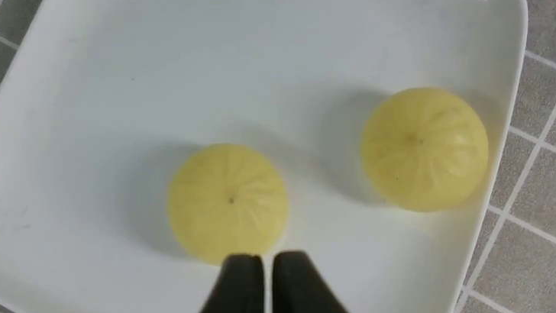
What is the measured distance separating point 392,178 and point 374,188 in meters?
0.03

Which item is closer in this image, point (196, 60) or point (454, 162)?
point (454, 162)

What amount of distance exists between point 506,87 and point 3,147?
252 millimetres

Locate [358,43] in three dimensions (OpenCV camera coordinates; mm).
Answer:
(42, -59, 362)

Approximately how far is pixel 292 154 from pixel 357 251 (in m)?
0.06

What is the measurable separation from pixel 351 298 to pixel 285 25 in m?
0.14

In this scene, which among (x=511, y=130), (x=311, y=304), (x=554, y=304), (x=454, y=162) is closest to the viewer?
(x=311, y=304)

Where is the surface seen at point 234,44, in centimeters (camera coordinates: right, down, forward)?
(-2.3, -6.0, 36.7)

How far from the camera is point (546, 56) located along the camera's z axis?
0.36 metres

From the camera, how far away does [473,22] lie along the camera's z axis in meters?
0.35

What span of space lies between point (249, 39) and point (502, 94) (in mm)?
130

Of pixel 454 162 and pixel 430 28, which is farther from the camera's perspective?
pixel 430 28

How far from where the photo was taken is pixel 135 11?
1.237ft

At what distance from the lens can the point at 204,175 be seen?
306 mm

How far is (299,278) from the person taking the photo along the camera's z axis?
4.13 inches

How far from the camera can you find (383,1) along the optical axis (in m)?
0.36

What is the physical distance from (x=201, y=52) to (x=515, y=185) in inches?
6.76

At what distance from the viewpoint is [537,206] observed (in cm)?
33.8

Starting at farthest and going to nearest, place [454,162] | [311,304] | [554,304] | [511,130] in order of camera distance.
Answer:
1. [511,130]
2. [554,304]
3. [454,162]
4. [311,304]

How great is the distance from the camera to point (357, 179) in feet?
1.12

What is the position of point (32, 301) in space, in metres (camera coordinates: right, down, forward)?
(-0.116, 0.069, 0.325)

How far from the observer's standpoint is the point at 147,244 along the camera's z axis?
340 millimetres

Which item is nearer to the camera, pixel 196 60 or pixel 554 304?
pixel 554 304
